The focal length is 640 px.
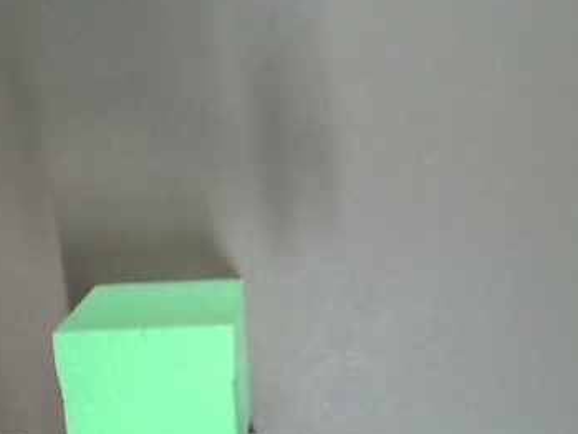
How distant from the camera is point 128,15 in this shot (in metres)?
0.24

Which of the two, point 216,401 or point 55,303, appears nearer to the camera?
point 216,401

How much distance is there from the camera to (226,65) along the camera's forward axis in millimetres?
249

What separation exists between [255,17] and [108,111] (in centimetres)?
6.8

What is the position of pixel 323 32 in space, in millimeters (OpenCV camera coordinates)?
(13, -71, 250)

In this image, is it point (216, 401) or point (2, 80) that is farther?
point (2, 80)

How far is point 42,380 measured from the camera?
0.26 meters

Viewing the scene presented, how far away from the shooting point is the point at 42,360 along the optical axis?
261 millimetres

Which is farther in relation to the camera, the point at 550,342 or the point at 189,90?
the point at 550,342

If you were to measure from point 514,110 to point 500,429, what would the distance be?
0.14 m

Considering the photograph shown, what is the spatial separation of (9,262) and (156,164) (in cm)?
7.2

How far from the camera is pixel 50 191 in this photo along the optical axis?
25.1cm

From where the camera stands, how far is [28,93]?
245mm

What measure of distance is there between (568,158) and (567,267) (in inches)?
1.78

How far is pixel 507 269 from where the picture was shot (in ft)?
0.88

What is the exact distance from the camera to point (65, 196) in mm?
252

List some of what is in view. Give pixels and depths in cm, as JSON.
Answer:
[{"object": "green block", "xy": [151, 388], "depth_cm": 19.6}]

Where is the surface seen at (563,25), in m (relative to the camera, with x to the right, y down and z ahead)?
(0.107, -0.074, 0.256)
